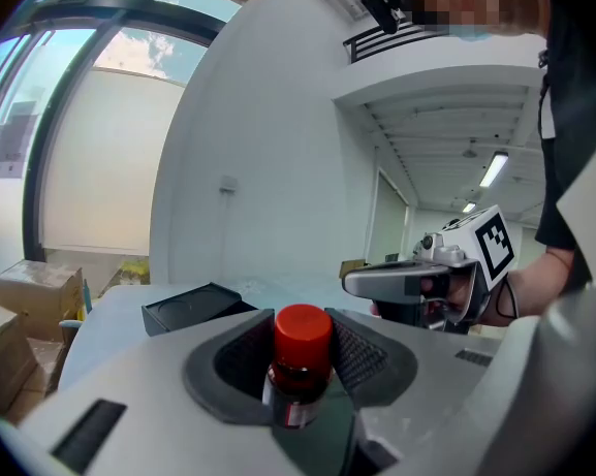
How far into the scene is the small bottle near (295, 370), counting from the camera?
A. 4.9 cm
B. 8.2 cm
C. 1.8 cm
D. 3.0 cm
B. 8.2 cm
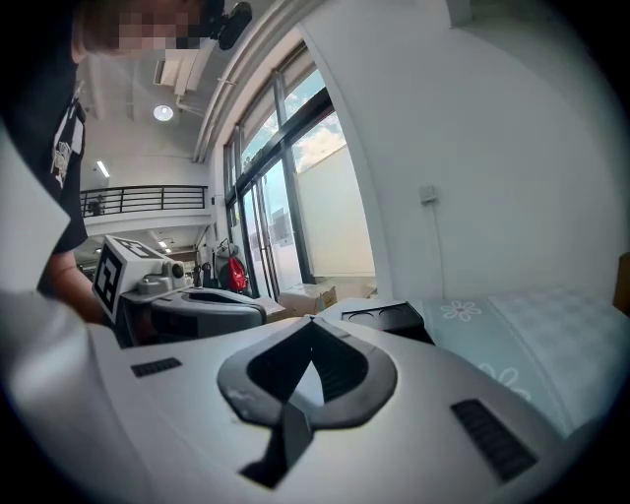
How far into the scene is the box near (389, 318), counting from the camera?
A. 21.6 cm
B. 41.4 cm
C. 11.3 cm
B. 41.4 cm
